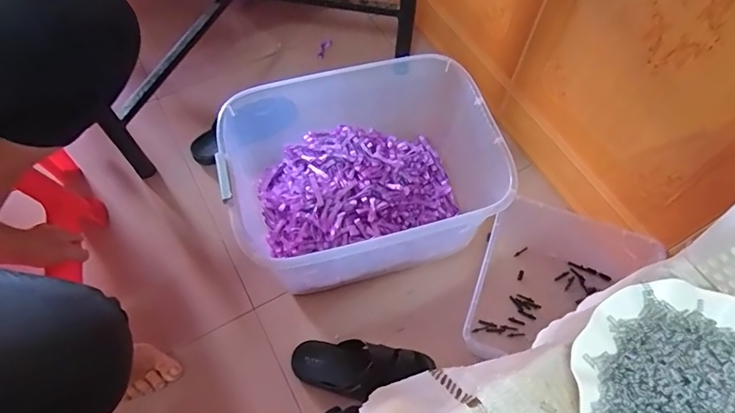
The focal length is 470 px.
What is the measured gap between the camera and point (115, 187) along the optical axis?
1.045 metres

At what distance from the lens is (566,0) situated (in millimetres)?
780

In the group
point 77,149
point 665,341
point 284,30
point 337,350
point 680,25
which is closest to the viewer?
point 665,341

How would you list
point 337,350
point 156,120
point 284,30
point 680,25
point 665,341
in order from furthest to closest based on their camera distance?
point 284,30, point 156,120, point 337,350, point 680,25, point 665,341

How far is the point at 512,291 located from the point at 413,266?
0.660 feet

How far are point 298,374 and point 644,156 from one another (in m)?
0.710

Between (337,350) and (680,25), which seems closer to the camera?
(680,25)

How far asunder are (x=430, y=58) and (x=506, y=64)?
20.5 centimetres

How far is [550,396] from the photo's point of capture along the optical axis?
37.7cm

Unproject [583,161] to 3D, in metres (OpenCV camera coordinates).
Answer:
(0.417, -0.087, 0.899)

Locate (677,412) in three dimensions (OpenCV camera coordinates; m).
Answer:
(0.225, 0.149, 0.337)

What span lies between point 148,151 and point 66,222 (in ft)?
0.882

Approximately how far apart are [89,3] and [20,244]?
0.428 meters

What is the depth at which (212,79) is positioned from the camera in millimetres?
1200

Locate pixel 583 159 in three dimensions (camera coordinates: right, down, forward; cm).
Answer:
(41.7, -9.0, 89.7)

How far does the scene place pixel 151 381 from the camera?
0.825 m

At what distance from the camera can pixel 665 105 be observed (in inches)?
28.82

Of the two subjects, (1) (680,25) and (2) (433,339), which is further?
(2) (433,339)

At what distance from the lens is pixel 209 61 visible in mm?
1200

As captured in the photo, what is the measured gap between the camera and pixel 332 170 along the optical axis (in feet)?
3.109

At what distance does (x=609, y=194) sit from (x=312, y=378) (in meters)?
0.646

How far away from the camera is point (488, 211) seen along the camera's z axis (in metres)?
0.751

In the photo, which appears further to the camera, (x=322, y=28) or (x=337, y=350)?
(x=322, y=28)
